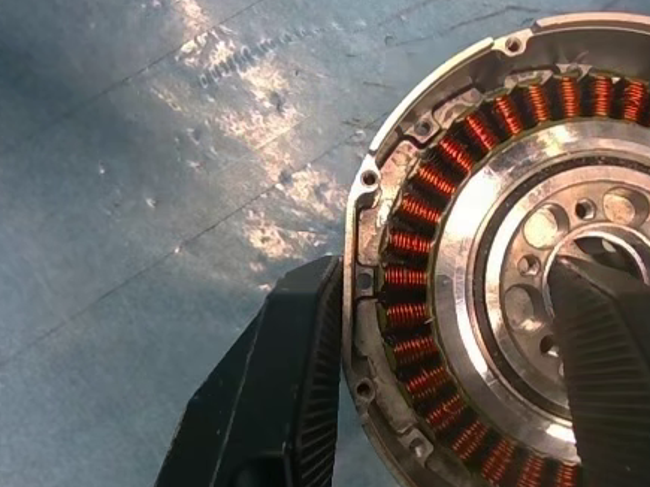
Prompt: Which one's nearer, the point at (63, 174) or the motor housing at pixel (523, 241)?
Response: motor housing at pixel (523, 241)

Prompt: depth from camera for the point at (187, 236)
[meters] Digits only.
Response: 0.127

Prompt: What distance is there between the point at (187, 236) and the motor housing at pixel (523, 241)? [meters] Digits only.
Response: 0.069

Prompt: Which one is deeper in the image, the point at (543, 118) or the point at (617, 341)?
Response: point at (543, 118)

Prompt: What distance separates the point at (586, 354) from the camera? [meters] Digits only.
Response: 0.079

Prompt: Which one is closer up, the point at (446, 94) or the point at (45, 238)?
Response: point at (446, 94)

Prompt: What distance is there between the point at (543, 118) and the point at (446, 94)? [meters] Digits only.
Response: 0.019

